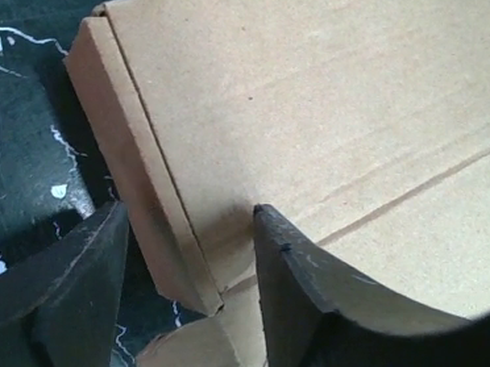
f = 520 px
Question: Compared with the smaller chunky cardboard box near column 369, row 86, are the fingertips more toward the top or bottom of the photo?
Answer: Bottom

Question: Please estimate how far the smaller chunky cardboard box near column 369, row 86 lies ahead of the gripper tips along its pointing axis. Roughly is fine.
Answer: 0.05 m

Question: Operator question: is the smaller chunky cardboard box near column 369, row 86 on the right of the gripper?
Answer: Yep

